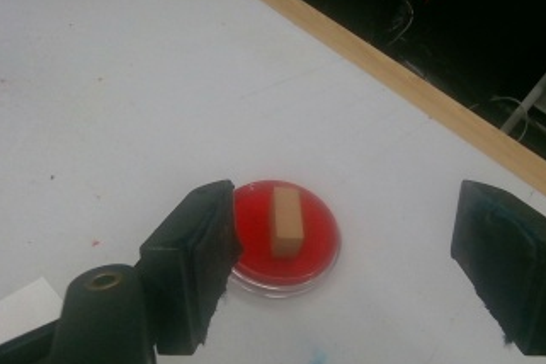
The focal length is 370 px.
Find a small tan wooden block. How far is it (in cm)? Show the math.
Pixel: (284, 220)
Edges: (288, 187), (288, 255)
Apparent size = 255 - 187 = 68 px
True size ≈ 3.9 cm
Distance = focal length × true size / apparent size = 370 × 3.9 / 68 = 21.2 cm
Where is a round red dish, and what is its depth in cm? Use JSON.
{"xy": [315, 215], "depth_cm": 24.0}
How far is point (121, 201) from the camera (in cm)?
22.8
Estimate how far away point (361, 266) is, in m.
0.241
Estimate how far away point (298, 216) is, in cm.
20.8
